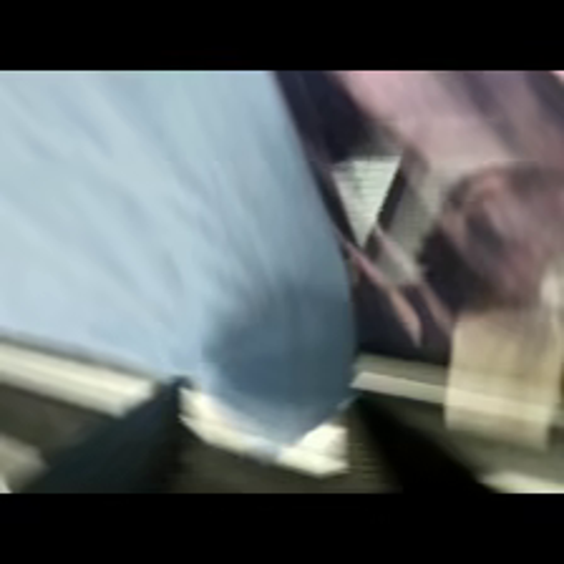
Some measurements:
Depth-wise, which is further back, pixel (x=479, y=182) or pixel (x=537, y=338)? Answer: It would be pixel (x=537, y=338).
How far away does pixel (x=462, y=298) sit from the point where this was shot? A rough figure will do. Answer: Approximately 14 cm.
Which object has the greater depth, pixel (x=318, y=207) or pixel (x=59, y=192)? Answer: The more distant is pixel (x=59, y=192).
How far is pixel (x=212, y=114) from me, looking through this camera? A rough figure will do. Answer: Looks like 12 cm.
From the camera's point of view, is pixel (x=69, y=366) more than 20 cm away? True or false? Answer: true
